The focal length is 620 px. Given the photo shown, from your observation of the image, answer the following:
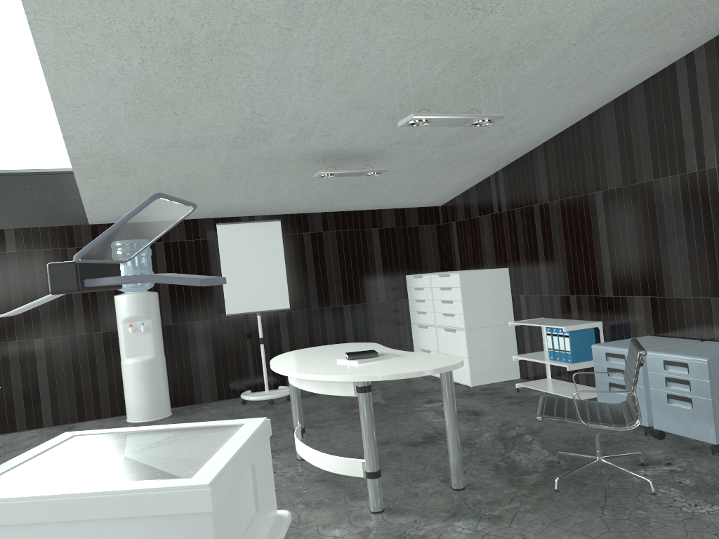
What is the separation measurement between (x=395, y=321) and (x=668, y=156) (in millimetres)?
3763

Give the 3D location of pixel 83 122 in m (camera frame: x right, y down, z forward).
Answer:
(-1.78, -0.95, 4.00)

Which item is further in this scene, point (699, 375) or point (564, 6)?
point (699, 375)

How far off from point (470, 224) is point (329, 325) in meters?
1.99

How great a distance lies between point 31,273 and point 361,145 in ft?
11.6

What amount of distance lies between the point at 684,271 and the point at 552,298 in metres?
1.52

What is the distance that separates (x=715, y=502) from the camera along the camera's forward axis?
3.07m

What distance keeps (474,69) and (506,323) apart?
3137 mm

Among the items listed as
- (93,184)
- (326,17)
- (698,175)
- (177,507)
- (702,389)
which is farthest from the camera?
(93,184)

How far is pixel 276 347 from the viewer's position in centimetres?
696

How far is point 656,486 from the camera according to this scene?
3.33 m

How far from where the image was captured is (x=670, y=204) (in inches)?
178

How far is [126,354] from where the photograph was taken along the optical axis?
6.04 metres

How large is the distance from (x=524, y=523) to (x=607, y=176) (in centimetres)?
310

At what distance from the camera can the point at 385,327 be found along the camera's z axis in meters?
7.42

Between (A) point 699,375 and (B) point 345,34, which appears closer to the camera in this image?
(B) point 345,34

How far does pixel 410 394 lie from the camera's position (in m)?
6.21

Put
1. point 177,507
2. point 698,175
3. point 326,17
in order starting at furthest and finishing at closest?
point 698,175
point 326,17
point 177,507

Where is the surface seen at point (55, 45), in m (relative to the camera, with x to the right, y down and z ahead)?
(-1.52, -1.12, 3.12)

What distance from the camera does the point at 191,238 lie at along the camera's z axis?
6675mm

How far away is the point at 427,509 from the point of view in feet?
10.9

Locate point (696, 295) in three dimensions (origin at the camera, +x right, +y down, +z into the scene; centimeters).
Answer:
(237, 18, 438)

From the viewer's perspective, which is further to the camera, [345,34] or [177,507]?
[345,34]
